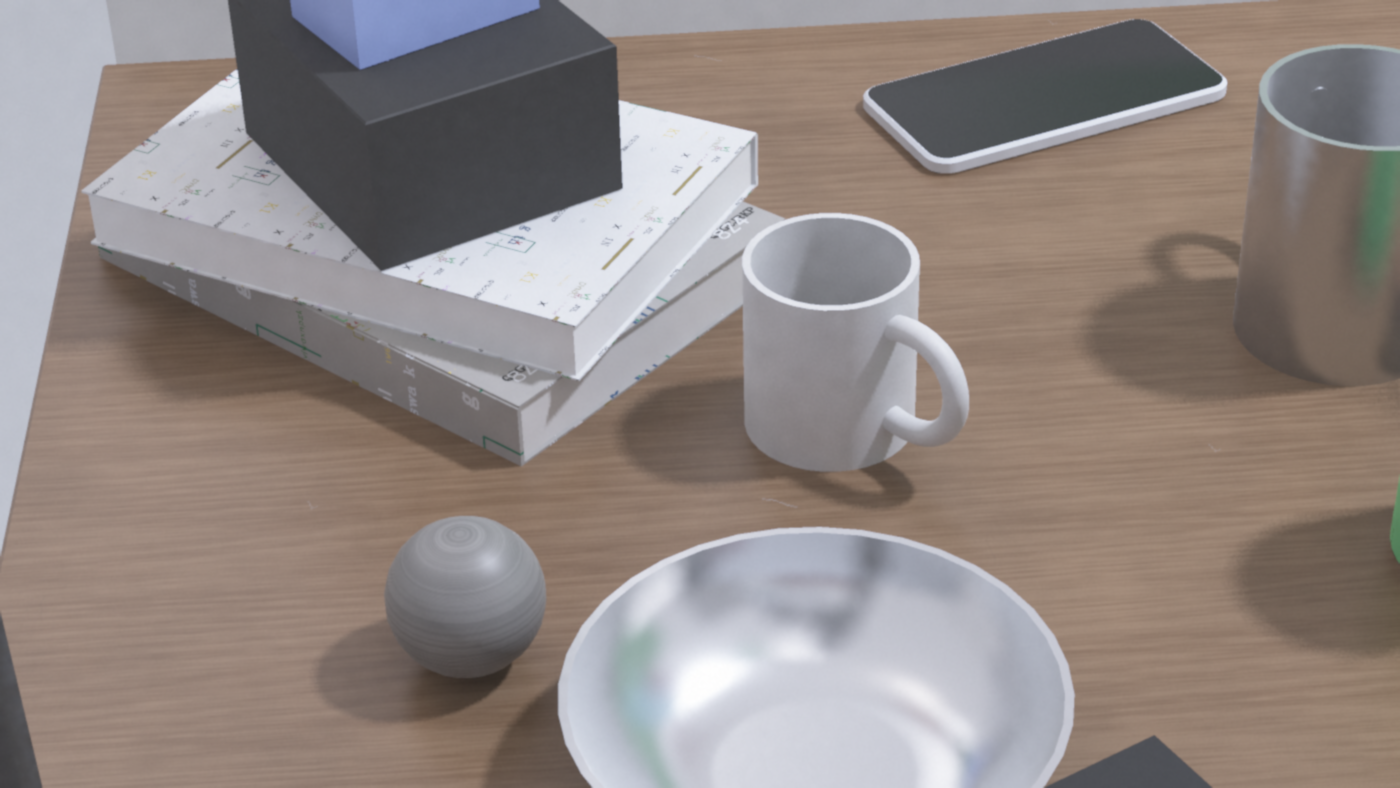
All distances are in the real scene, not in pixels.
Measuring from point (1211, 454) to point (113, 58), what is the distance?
240.6cm

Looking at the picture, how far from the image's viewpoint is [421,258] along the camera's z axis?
1075mm

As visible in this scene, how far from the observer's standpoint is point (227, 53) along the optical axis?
56.38 inches

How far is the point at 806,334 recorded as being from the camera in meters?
1.011

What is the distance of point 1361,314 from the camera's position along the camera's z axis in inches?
41.91

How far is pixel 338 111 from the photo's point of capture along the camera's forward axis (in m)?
1.048

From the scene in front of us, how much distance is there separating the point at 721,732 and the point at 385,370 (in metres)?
0.241

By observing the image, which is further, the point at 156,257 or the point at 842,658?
the point at 156,257

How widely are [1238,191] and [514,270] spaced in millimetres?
344

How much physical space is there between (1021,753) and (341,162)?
0.366 m

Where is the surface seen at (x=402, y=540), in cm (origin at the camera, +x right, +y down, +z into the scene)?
(-11.1, 5.5, 101.8)

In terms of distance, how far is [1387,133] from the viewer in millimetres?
1102

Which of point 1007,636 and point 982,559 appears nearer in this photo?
point 1007,636

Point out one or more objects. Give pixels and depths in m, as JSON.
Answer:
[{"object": "mug", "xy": [843, 355], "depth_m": 1.015}, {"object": "ball", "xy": [465, 596], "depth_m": 0.920}]

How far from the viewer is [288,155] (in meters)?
1.117

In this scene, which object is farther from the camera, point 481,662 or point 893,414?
point 893,414

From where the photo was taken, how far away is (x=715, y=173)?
3.682 ft

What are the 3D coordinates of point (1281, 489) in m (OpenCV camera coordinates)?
(0.221, 0.036, 1.032)
